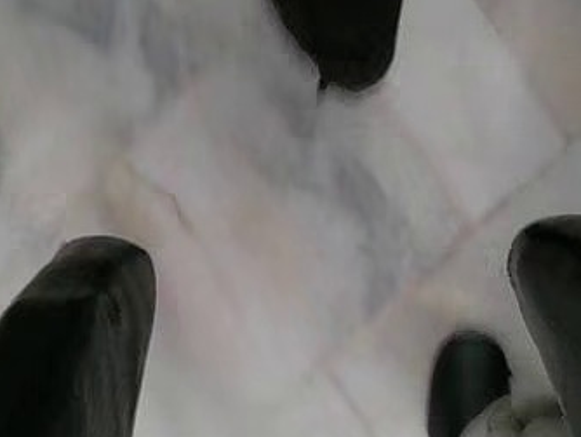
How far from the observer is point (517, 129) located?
622 millimetres

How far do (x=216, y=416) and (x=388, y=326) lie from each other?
176mm

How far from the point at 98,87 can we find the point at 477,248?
37.7cm

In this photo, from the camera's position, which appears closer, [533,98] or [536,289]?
[536,289]

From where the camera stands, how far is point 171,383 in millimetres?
648

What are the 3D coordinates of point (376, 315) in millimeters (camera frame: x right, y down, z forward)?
(77, 87, 630)

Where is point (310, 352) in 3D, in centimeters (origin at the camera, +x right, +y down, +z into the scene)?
(1.9, 12.0, 63.5)

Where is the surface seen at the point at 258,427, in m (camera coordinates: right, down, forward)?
(-0.028, 0.188, 0.638)

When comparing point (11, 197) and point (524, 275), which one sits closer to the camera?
point (524, 275)

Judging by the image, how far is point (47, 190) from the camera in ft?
2.19

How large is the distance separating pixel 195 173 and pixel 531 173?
0.984 feet

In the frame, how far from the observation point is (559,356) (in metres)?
0.09

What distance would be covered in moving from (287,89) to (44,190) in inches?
9.72

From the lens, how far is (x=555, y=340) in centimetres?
9.2

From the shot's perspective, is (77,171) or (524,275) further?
(77,171)

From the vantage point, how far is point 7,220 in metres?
0.67

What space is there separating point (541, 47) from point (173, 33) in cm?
33.4

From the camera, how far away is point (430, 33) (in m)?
0.63

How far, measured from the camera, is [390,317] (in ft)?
2.06

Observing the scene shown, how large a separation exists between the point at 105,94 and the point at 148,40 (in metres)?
0.07

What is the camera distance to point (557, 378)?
0.09 meters
